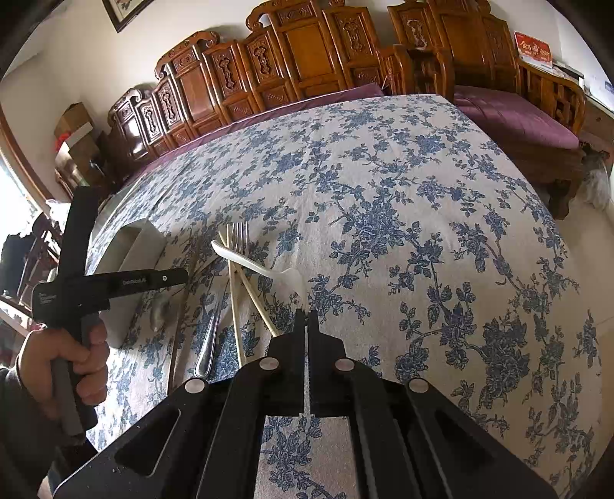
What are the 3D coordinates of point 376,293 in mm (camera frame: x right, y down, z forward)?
(59, 29, 190)

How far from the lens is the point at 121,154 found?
1.408m

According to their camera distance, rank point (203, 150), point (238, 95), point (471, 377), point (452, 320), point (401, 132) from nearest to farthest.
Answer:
point (471, 377), point (452, 320), point (401, 132), point (203, 150), point (238, 95)

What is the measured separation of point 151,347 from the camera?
226 mm

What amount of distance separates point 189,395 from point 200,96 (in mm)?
1557

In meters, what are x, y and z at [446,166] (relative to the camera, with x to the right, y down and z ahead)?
(0.187, -0.123, 0.257)

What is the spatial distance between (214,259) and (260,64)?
3.990 ft

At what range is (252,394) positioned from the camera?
0.062m

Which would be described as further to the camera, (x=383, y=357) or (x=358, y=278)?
(x=358, y=278)

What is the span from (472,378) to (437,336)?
0.146 feet

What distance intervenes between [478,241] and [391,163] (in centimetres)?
16.3

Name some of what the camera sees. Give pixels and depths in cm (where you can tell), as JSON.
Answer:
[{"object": "white plastic fork", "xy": [250, 263]}, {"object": "purple-cushioned bench", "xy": [514, 111]}, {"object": "blue floral cloth", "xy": [403, 230], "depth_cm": 21.9}, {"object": "metal spoon", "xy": [159, 311], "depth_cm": 25.7}]

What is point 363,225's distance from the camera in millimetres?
239

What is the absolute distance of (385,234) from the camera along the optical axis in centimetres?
22.3

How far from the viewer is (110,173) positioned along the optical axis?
4.381 ft

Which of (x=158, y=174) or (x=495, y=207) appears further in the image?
(x=158, y=174)

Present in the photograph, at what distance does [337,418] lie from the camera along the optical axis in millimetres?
139

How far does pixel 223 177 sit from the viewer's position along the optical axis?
42.0 cm
